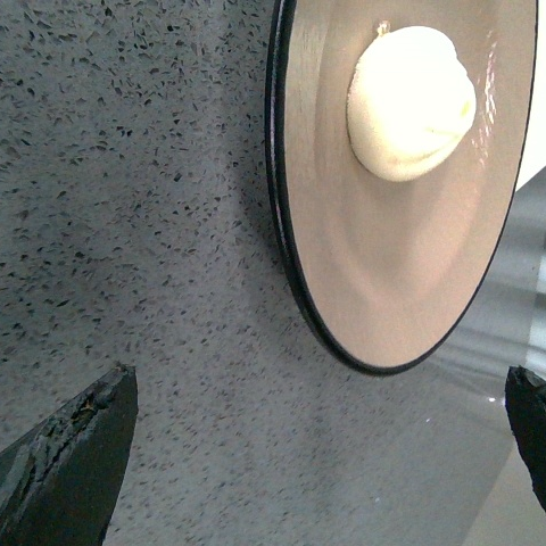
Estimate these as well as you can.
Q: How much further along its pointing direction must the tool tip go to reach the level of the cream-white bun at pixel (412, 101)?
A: 9.5cm.
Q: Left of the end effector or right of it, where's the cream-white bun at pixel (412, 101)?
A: Right.
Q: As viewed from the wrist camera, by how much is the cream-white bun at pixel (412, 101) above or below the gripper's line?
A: Up: 4.4cm.
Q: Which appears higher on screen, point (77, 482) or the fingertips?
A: The fingertips.
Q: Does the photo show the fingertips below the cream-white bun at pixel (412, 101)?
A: Yes.
